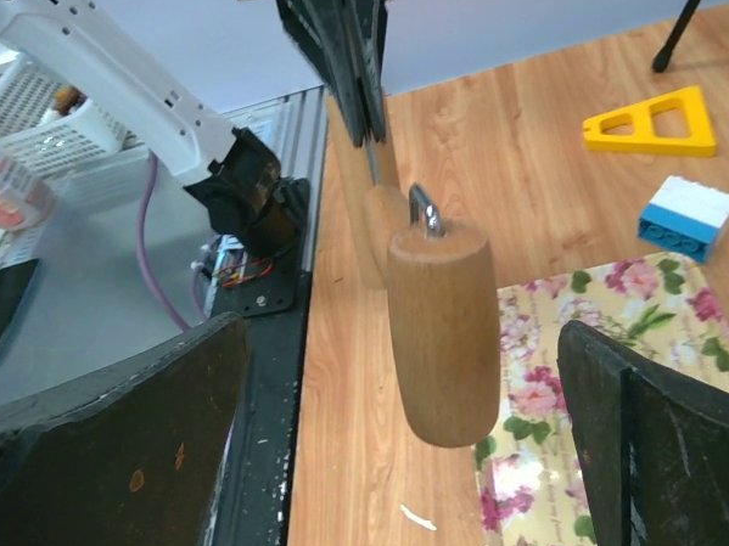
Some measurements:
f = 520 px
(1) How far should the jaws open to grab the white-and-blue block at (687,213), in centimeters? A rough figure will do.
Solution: 7 centimeters.
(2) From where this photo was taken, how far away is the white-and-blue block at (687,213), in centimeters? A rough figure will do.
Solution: 46 centimeters.
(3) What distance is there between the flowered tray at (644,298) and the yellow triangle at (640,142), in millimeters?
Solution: 184 millimeters.
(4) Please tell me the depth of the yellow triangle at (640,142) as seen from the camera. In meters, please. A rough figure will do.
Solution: 0.54 meters.
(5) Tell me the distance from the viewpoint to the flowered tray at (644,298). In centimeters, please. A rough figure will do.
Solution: 45 centimeters.
